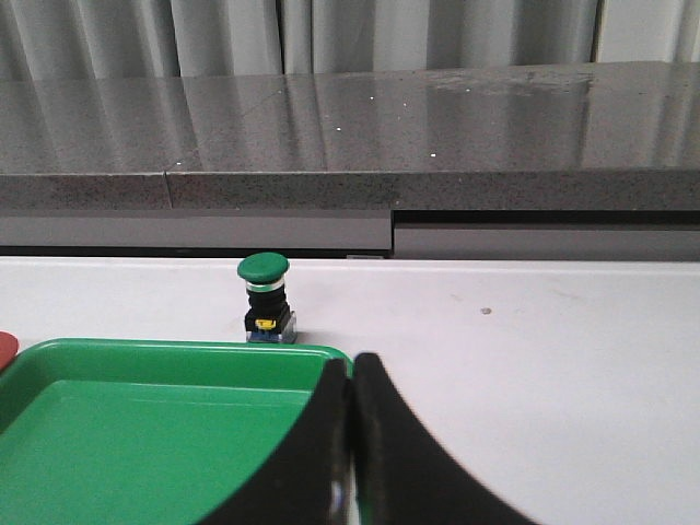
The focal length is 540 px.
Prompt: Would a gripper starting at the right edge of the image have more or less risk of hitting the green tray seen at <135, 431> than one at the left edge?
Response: Less.

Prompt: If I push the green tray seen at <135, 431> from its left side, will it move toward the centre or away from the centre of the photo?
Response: Toward the centre.

